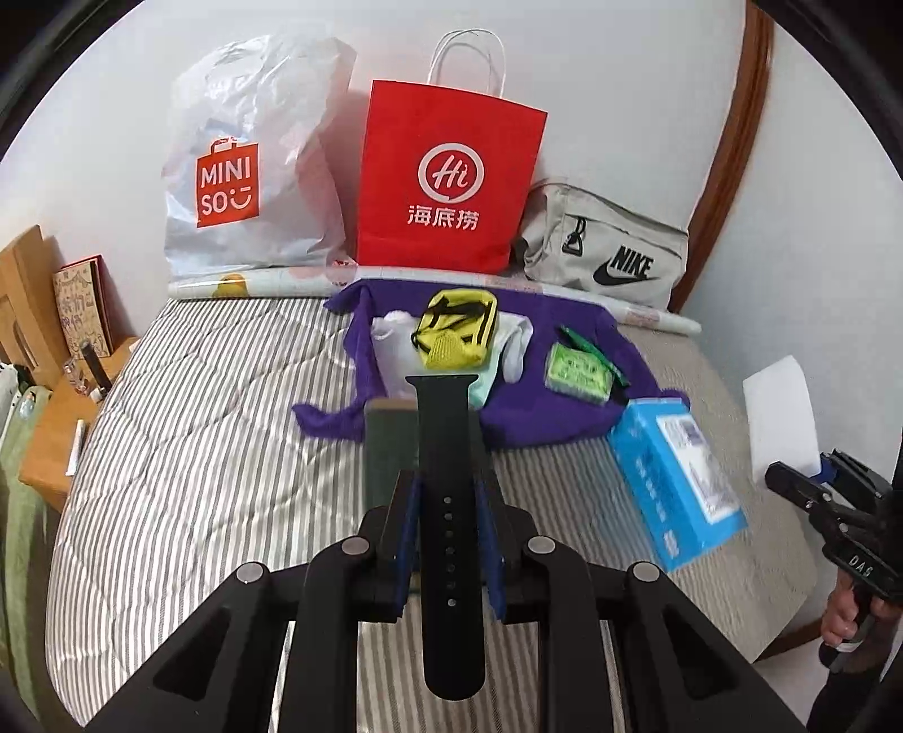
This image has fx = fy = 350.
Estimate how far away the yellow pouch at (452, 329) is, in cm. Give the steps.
Actual span ≈ 7.6 cm
Opposite edges: (415, 329), (494, 329)
Span in pixels = 494 - 415 = 79 px
Distance = focal length * actual span / span in pixels = 350 * 7.6 / 79 = 33.7 cm
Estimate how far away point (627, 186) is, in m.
0.527
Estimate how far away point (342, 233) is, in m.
0.426
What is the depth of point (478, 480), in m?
0.115
